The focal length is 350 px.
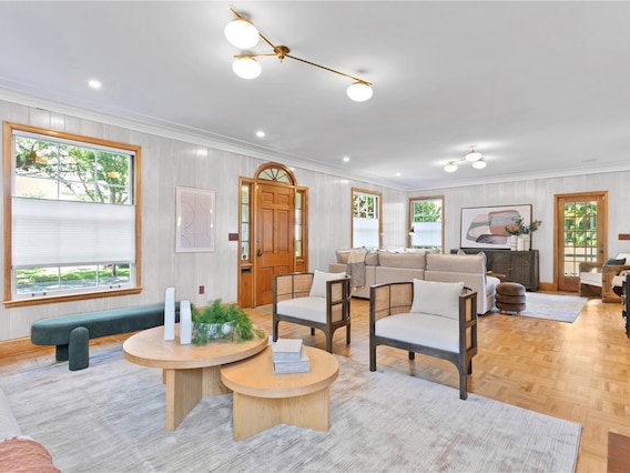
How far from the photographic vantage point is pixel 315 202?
6.96 metres

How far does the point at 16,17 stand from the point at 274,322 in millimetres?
3269

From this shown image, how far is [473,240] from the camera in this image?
8.71m

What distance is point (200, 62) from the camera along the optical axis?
3.02 meters

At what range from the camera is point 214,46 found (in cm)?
275

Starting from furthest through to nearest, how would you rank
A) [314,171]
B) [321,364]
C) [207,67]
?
[314,171] → [207,67] → [321,364]

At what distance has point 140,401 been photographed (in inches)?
97.5

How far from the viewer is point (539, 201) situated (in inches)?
307

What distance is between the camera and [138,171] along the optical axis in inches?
176

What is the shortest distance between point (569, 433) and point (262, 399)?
5.94ft

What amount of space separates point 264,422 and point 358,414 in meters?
0.61

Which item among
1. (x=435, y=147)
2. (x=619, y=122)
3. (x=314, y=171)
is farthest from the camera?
(x=314, y=171)

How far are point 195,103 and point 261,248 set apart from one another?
8.68 feet

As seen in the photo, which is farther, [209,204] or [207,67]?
[209,204]

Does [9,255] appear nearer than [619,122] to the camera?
Yes

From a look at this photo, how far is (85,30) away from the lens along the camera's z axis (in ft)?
8.40

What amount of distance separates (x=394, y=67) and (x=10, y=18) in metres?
2.86

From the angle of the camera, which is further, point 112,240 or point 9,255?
point 112,240

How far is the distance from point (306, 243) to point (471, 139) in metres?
3.31

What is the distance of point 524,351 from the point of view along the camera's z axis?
3574mm

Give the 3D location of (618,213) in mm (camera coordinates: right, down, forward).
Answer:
(5985, -447, 6933)

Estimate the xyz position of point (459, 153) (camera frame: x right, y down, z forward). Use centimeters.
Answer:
(255, -145, 619)

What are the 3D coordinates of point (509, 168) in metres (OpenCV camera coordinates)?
(4.06, -1.42, 7.34)
